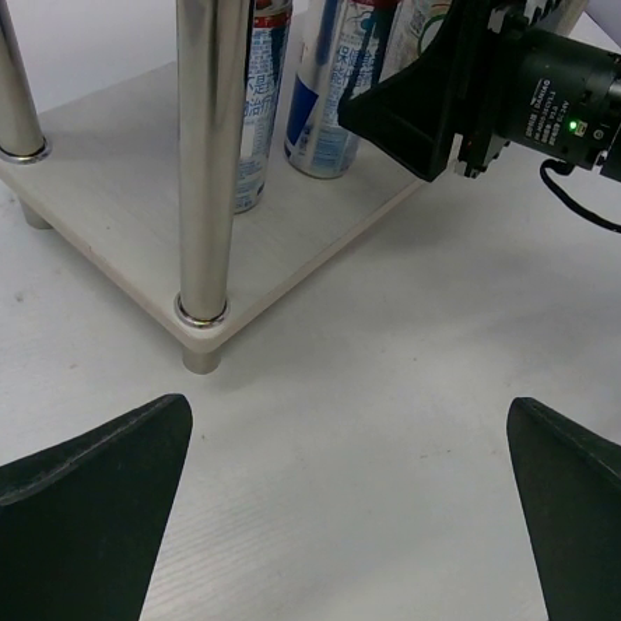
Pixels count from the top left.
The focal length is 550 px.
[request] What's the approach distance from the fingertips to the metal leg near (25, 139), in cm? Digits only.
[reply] 19.5
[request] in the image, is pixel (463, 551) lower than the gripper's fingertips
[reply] yes
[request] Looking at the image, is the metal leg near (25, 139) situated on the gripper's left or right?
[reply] left
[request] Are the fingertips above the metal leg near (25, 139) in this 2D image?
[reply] no
